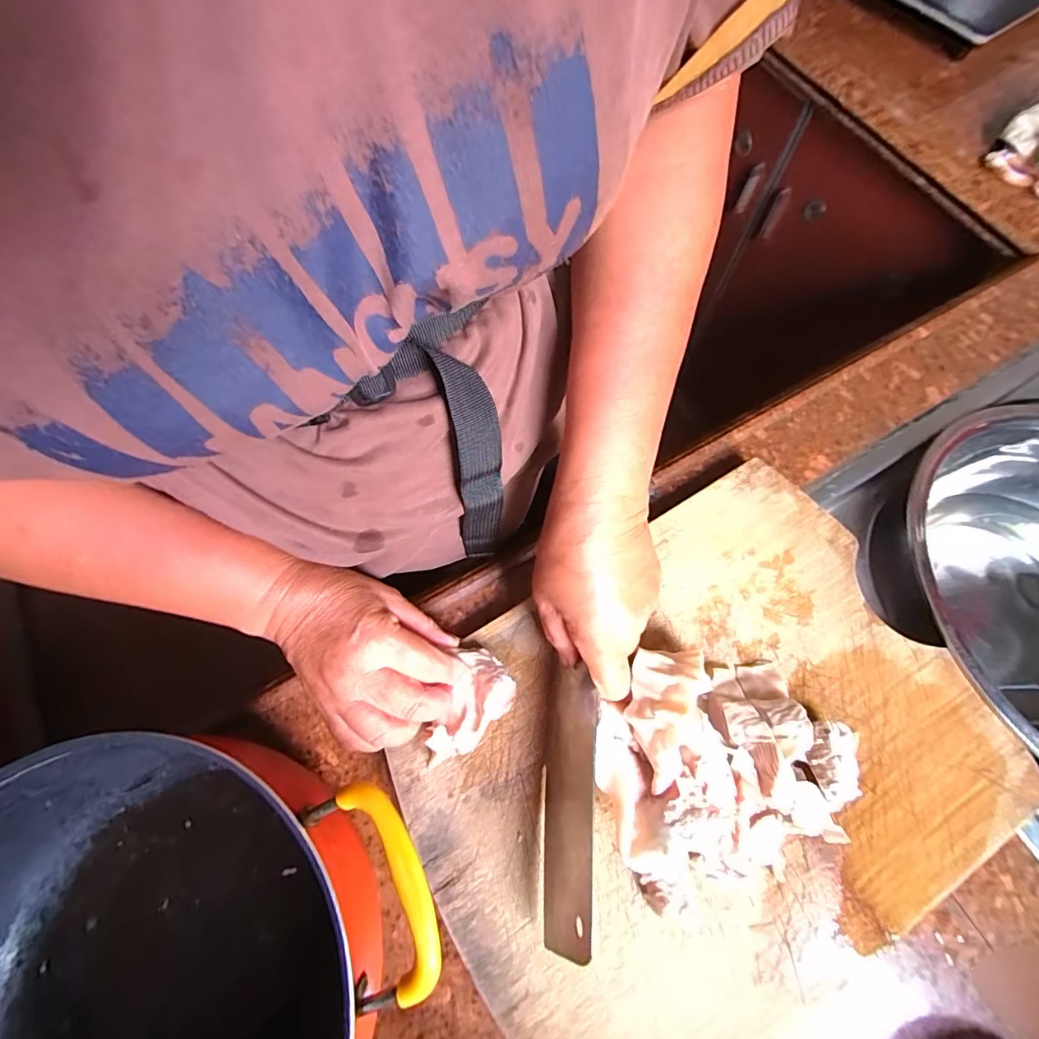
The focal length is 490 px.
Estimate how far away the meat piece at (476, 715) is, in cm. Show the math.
Opposite edges: (473, 647), (432, 768)
Actual size ≈ 8.5 cm
Apparent size = √((473 − 432)² + (768 − 647)²) = 128 px
Distance from the camera = focal length × actual size / apparent size = 490 × 8.5 / 128 = 32.5 cm
